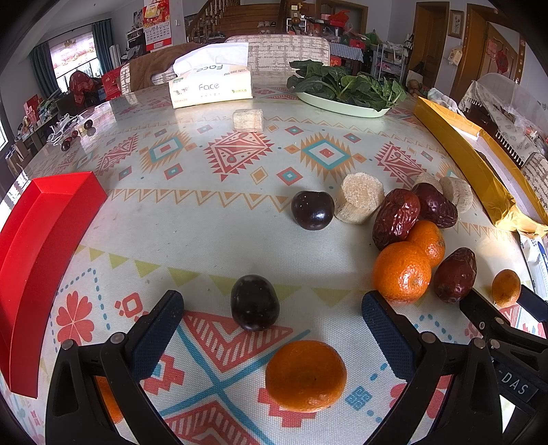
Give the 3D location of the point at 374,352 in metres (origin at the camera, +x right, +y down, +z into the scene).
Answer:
(0.057, 0.069, 0.094)

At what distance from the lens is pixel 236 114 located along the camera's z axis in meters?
0.21

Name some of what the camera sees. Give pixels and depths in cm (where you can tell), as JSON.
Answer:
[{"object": "tangerine", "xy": [306, 375], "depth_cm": 6.7}, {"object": "tissue box", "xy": [210, 87], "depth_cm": 27.2}, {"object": "dark plum", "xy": [254, 302], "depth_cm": 9.2}, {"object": "red tray", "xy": [38, 240]}]

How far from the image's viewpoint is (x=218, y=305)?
0.11 metres

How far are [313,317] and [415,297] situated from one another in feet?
0.20

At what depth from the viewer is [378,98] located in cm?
23.9

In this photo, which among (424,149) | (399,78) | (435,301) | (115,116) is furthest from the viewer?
(399,78)

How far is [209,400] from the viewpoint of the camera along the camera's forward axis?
3.15 inches

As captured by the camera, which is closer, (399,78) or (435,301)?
(435,301)

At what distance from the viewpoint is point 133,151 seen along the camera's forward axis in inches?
8.69

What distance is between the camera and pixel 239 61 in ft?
0.88

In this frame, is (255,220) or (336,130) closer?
(255,220)

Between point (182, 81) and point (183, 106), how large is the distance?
4.8 cm

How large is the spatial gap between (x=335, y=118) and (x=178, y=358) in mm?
316

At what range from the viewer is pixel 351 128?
0.24 metres

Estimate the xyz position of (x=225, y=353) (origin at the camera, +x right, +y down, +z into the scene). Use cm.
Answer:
(-2.5, 6.6, 9.7)

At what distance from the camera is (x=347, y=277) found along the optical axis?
12.3cm

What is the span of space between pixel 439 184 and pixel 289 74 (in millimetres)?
477
